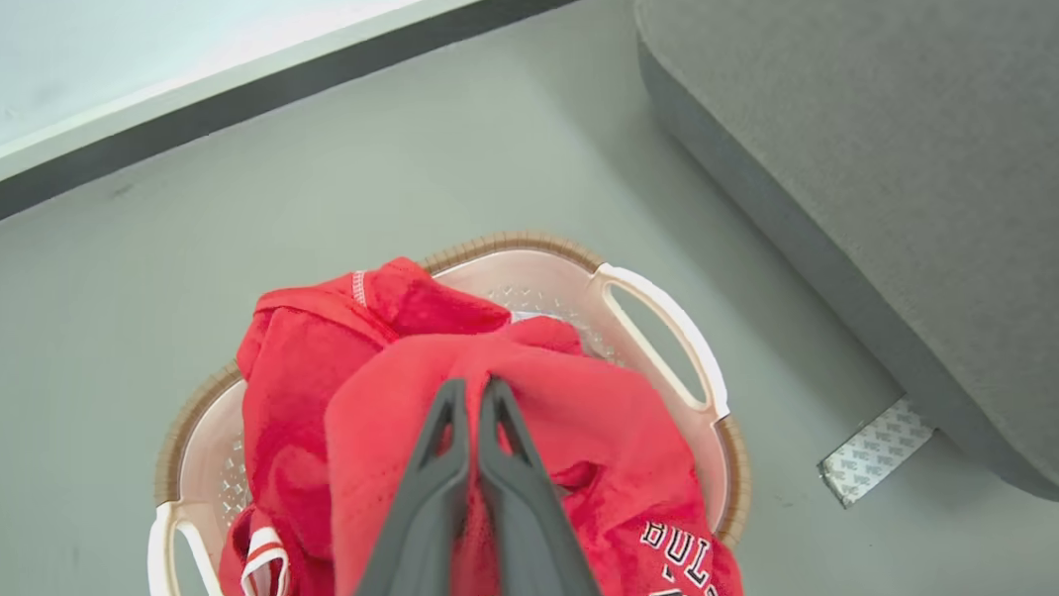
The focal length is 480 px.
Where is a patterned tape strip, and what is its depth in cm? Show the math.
Position in the image: (875, 450)
Endpoints: (859, 431), (891, 471)
Span in pixels = √((891 − 859)² + (471 − 431)²) = 51 px
Actual span ≈ 4.4 cm
Depth = focal length × actual span ÷ span in pixels = 480 × 4.4 ÷ 51 = 41.4 cm
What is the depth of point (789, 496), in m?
0.41
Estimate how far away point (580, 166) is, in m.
0.54
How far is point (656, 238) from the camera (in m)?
0.51
